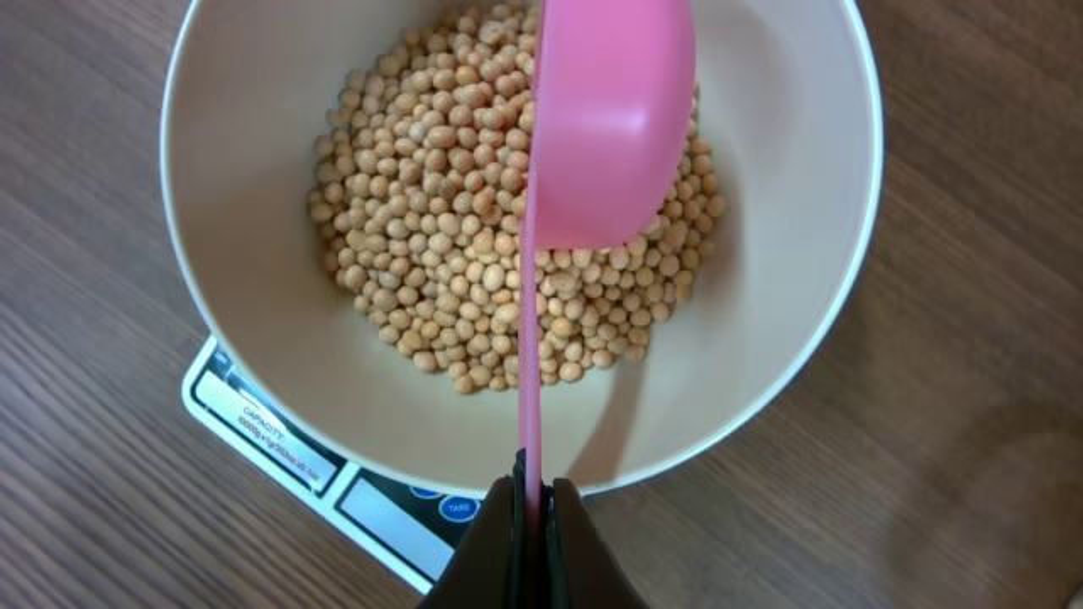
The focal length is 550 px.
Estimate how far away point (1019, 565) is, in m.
0.215
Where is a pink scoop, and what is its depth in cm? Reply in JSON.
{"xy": [615, 58], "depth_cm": 10.7}
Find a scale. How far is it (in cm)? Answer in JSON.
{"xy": [403, 521], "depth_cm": 20.6}
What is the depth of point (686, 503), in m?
0.220
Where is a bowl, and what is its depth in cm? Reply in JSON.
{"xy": [264, 56], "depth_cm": 14.8}
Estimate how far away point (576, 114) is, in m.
0.109
